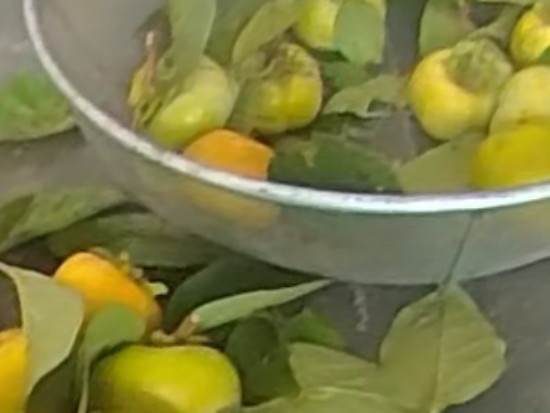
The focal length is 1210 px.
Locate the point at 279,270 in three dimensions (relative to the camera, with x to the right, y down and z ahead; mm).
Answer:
(2, 35, 669)

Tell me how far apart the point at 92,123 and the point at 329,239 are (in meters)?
0.138

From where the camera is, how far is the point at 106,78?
0.790m

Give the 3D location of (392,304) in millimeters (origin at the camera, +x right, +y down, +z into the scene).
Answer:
(65, 54, 674)

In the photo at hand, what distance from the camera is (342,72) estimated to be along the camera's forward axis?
2.719ft

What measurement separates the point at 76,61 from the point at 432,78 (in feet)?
0.750

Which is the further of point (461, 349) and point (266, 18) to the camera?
point (266, 18)

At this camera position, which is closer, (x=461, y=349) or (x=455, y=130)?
(x=461, y=349)

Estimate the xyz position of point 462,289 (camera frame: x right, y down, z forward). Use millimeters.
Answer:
(104, 46, 673)

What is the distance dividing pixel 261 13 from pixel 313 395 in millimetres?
260

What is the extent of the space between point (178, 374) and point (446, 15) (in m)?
0.382

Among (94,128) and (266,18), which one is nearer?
(94,128)

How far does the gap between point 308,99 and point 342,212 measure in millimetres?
227

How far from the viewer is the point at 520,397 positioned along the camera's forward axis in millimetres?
625

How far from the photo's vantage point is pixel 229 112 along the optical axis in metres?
0.753

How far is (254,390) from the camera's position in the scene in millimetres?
632

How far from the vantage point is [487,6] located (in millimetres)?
822

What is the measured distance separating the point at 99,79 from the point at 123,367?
27.2cm

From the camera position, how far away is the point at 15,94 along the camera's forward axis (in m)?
0.828

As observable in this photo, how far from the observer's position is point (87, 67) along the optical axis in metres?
0.785

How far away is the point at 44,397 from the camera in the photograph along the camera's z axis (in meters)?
0.556
